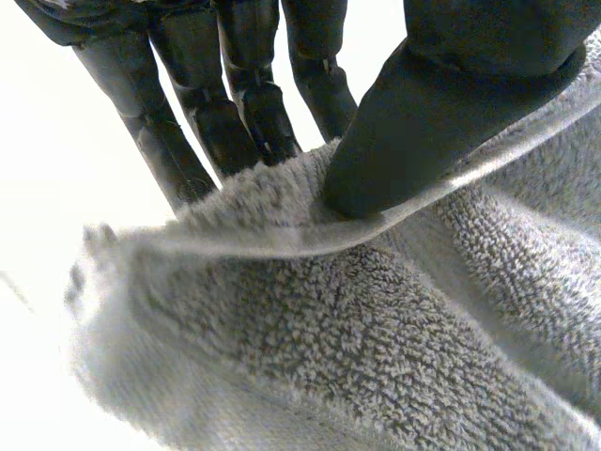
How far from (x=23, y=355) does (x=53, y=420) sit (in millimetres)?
118

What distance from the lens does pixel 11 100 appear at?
2.105 feet

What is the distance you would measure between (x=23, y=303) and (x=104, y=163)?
11.25 inches

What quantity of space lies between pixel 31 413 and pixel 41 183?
37.7 cm

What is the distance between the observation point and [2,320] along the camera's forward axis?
59.2 cm

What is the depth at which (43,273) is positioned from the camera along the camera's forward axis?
25.73 inches

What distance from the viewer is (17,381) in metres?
0.529

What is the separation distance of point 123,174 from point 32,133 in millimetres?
167

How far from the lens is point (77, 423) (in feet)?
1.843

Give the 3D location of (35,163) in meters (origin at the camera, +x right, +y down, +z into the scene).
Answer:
(-0.473, -0.115, 0.649)

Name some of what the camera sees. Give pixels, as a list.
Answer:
- towel [376,356]

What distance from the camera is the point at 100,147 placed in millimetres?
669

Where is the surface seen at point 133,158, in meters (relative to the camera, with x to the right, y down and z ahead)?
(-0.311, -0.130, 0.680)

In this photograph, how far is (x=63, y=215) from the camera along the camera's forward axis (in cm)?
65.8

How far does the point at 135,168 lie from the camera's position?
681 millimetres
